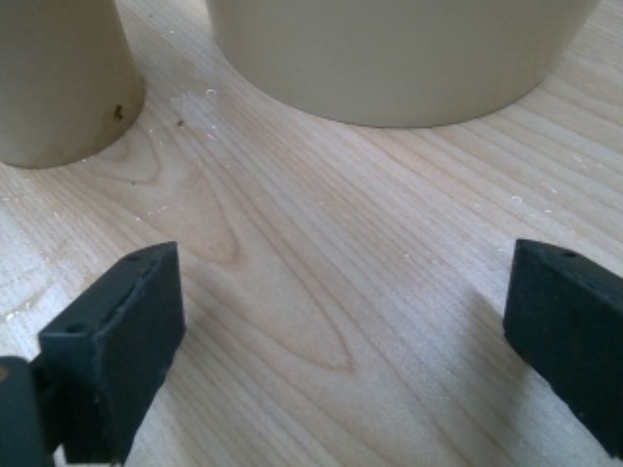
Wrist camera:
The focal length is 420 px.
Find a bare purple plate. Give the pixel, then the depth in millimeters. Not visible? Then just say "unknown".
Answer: unknown
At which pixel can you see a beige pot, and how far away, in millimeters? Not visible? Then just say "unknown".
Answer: (402,59), 110 millimeters
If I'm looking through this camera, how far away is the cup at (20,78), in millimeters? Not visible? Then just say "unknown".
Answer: 99 millimeters
